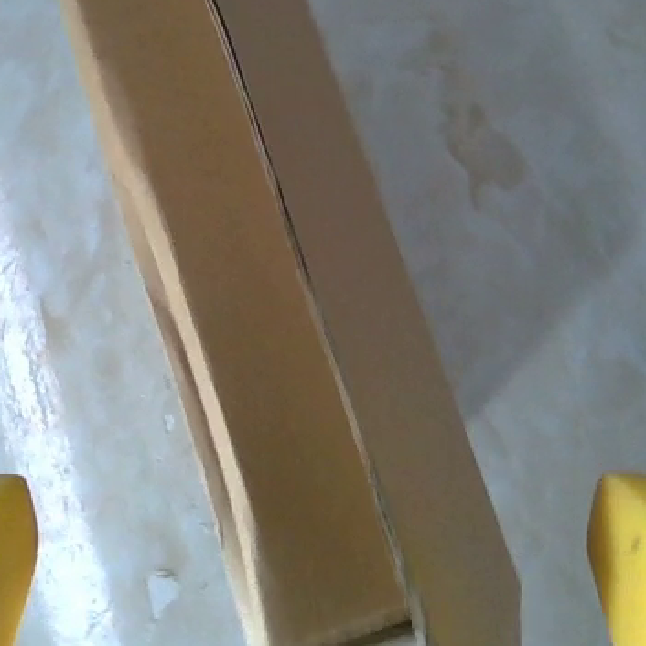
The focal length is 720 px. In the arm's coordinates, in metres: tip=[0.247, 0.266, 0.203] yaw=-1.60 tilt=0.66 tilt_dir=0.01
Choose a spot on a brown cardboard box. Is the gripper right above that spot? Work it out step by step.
Brown cardboard box: at (359, 533)
Going straight down, the gripper lands at: (318, 477)
Error right in the picture ≈ 0.007 m
Error up in the picture ≈ -0.010 m
Picture right, in the arm's axes = (cos(yaw), sin(yaw)) = (cos(-1.60), sin(-1.60)) = (-0.029, -1.000)
Picture up, in the arm's axes = (-sin(yaw), cos(yaw)) = (1.000, -0.029)
Move = error right · picture right + error up · picture up = 0.007 · (-0.029, -1.000) + (-0.010) · (1.000, -0.029) = (-0.010, -0.007) m
Goal = tip + move = (0.247, 0.266) + (-0.010, -0.007) = (0.237, 0.259) m
Distance to move = √((-0.010)² + (-0.007)²) = 0.012 m
Lined up (within 0.02 m)? 0.012 < 0.02, so yes
